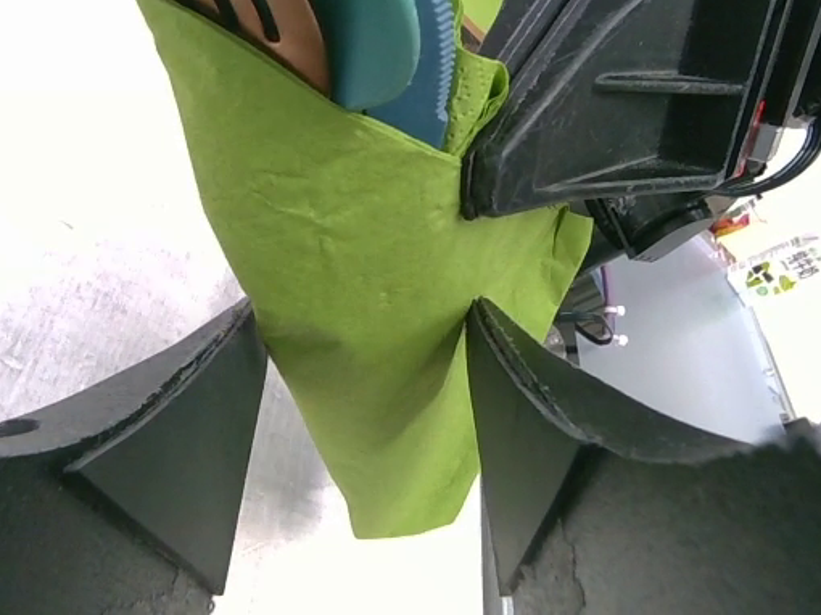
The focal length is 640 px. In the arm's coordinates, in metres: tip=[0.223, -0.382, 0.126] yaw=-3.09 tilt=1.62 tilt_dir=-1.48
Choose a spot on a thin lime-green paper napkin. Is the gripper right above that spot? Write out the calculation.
Thin lime-green paper napkin: at (351, 251)
Where the gripper would land: (368, 308)
Gap right in the picture ≈ -0.026 m
Gap up in the picture ≈ -0.016 m (measured parallel to the ground, though from here the point appears above the landing spot)
Picture right, in the arm's axes = (cos(yaw), sin(yaw)) = (cos(-3.09), sin(-3.09)) = (-0.999, -0.052)
Picture up, in the arm's axes = (-sin(yaw), cos(yaw)) = (0.052, -0.999)
Move = gap right × picture right + gap up × picture up = -0.026 × (-0.999, -0.052) + (-0.016) × (0.052, -0.999) = (0.025, 0.017) m
Target = tip + move = (0.223, -0.382) + (0.025, 0.017) = (0.248, -0.365) m
Length of the move = √(0.025² + 0.017²) = 0.030 m
Lined up (within 0.02 m)? 0.030 ≥ 0.02, so no
